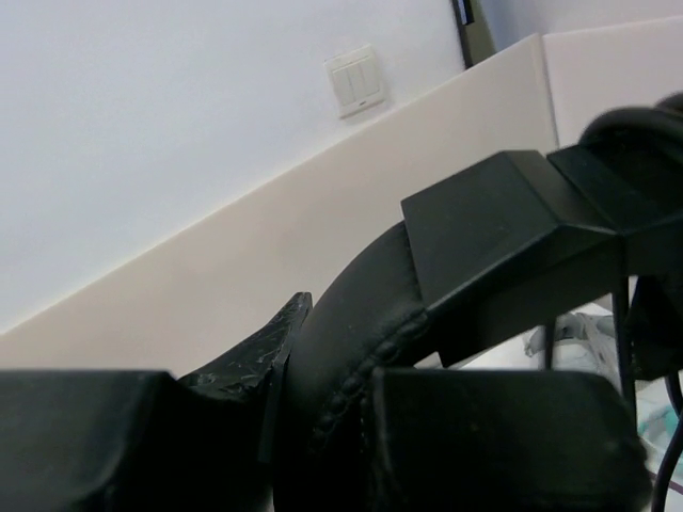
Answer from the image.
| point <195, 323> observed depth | 69.7 centimetres. |
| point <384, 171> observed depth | 71.1 centimetres. |
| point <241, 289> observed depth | 70.3 centimetres. |
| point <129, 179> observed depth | 67.1 centimetres. |
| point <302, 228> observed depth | 69.8 centimetres. |
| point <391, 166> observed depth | 71.1 centimetres. |
